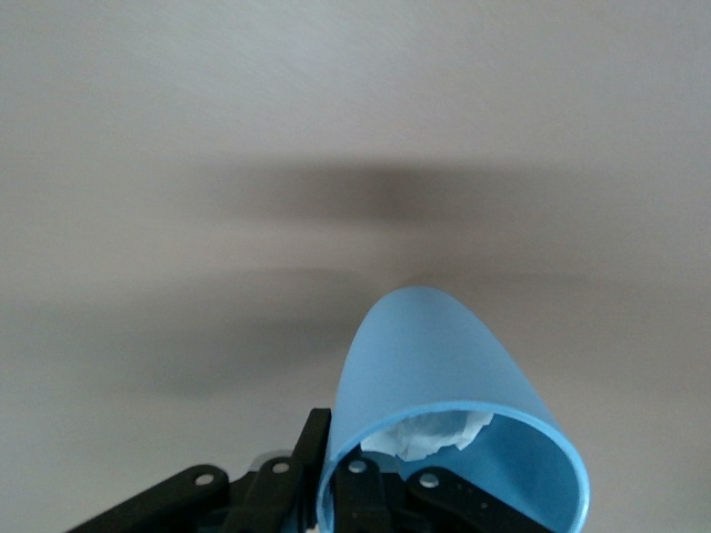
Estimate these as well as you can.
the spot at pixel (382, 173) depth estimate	0.226 metres
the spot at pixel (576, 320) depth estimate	0.265 metres
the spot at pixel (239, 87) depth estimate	0.207 metres
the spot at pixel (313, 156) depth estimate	0.221 metres
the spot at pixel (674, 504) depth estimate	0.332 metres
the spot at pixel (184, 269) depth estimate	0.242 metres
